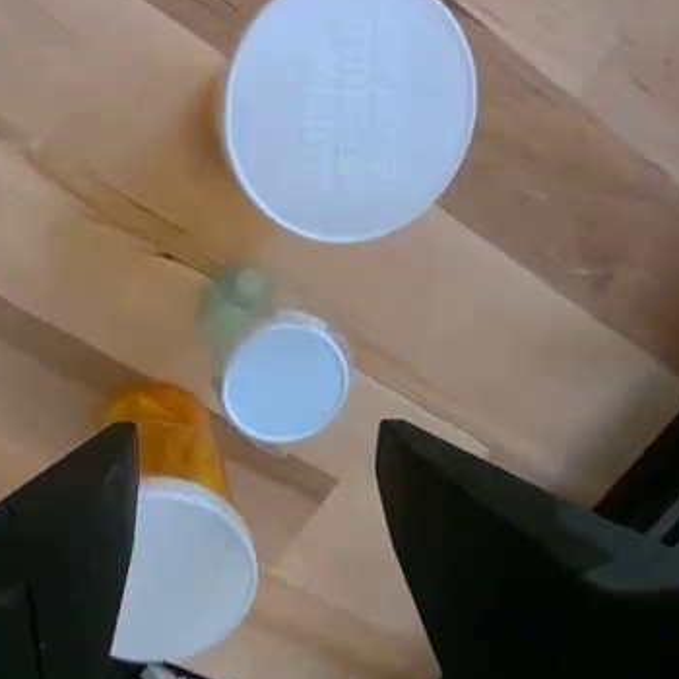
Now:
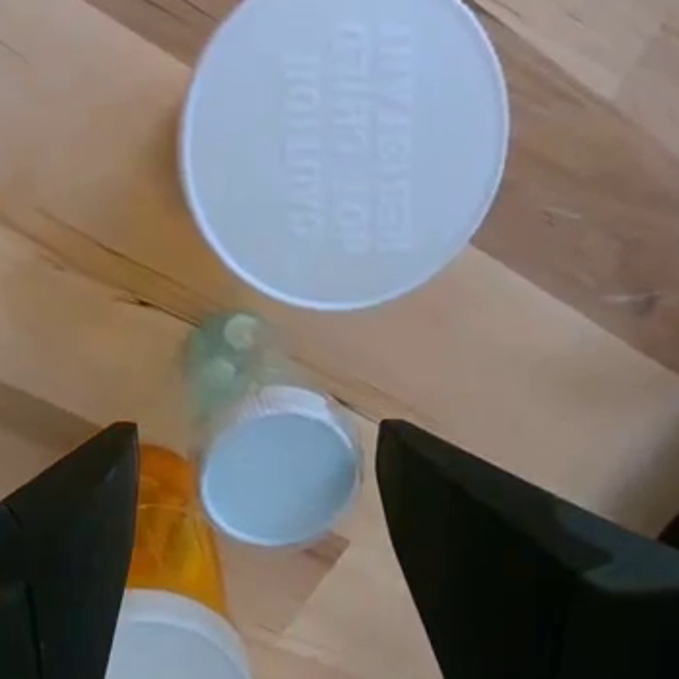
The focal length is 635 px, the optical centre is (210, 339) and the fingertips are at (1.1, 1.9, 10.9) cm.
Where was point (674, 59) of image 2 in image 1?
[630, 64]
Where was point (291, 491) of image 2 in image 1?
[295, 396]
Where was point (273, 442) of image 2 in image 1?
[282, 351]
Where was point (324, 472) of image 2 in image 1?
[323, 378]
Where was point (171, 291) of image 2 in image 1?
[191, 246]
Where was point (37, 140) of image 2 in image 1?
[87, 109]
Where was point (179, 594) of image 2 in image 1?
[198, 484]
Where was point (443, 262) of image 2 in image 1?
[421, 211]
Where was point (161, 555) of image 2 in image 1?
[181, 457]
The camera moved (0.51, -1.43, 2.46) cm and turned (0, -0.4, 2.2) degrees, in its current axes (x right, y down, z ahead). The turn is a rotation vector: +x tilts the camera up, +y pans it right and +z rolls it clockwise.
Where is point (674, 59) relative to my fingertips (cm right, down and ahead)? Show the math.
Same point in image 1: (630, 64)
Lens distortion: small
Without the rotation = (630, 64) rotated by (0, 0.4, -2.2) degrees = (625, 47)
Disparity in x = 625 − 674 = -49 px
Pixels from centre = 625 − 210 = 415 px
Depth = (focal length × move right − pixels from centre × move ahead) / disparity = (635 × 0.51 − 415 × 2.46) / (-49) = (323.85 − 1020.9) / (-49) = -697.05 / (-49) = 14.2 cm
Right of the camera = (x − centre x) × depth / focal length = (674 − 210) × 14.2 / 635 = 10.4 cm
Down from the camera = (y − centre y) × depth / focal length = (59 − 339) × 14.2 / 635 = -6.3 cm
Offset = (right, down, depth) − fingertips = (10.4, -6.3, 14.2) − (1.1, 1.9, 10.9) = (9.3, -8.2, 3.3) cm
Between the fingers? no
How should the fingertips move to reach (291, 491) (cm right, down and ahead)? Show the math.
Same point in image 1: (295, 396)
Lens distortion: small
Without the rotation = (295, 396) rotated by (0, 0.4, -2.2) degrees = (302, 393)
Disparity in y = 393 − 491 = -98 px
Pixels from centre = 393 − 339 = 54 px
Depth = (focal length × move down − pixels from centre × move ahead) / disparity = (635 × (-1.43) − 54 × 2.46) / (-98) = (-908.05 − 132.84) / (-98) = -1040.89 / (-98) = 10.6 cm
Right of the camera = (x − centre x) × depth / focal length = (291 − 210) × 10.6 / 635 = 1.4 cm
Down from the camera = (y − centre y) × depth / focal length = (491 − 339) × 10.6 / 635 = 2.5 cm
Offset = (right, down, depth) − fingertips = (1.4, 2.5, 10.6) − (1.1, 1.9, 10.9) = (0.3, 0.6, -0.3) cm
Between the fingers? yes
